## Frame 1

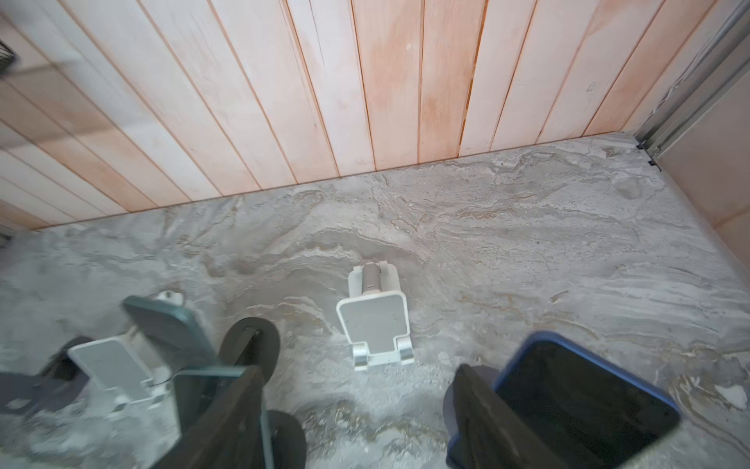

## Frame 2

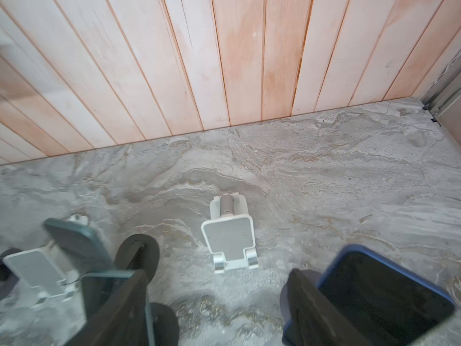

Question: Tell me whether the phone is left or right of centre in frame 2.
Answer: Right

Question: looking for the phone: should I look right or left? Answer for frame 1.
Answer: Right

